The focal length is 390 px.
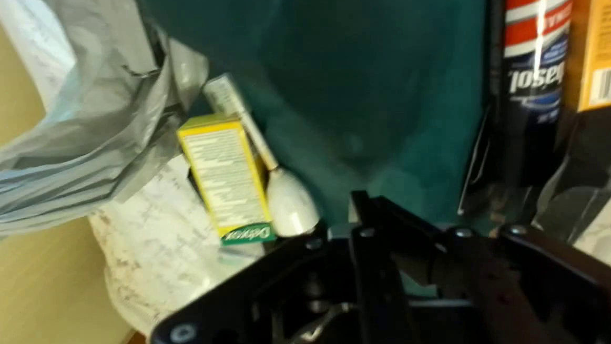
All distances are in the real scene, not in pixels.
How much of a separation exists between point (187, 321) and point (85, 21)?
9.77 inches

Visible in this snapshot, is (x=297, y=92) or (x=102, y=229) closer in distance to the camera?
(x=297, y=92)

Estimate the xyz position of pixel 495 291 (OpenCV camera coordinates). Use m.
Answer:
(0.044, 0.028, 0.090)

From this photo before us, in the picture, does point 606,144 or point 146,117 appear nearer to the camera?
point 606,144

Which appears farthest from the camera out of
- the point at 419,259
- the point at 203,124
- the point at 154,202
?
the point at 154,202

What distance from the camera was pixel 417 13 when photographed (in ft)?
0.497

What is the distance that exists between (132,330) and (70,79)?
146.7 centimetres

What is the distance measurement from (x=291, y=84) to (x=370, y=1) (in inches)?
1.73

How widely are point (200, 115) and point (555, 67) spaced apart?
22.0 cm

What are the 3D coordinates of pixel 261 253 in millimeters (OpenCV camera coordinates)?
(-40, 73, 349)

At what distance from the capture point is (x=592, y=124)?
20.7 cm

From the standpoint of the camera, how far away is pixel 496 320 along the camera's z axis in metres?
0.078

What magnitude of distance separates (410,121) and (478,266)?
9.2cm

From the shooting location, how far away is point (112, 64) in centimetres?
28.9

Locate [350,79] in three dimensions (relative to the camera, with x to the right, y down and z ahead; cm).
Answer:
(1.8, -3.7, 15.5)

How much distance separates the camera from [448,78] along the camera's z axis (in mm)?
186

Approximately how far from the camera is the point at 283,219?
277 millimetres

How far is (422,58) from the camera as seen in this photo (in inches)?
6.45

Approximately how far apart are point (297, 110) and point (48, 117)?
0.704 ft

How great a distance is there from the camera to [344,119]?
16.7 cm

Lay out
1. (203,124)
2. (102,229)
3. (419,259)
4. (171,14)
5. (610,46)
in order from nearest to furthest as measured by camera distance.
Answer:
(419,259)
(171,14)
(610,46)
(203,124)
(102,229)

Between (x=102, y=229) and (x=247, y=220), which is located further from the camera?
(x=102, y=229)

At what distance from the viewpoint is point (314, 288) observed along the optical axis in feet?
0.400
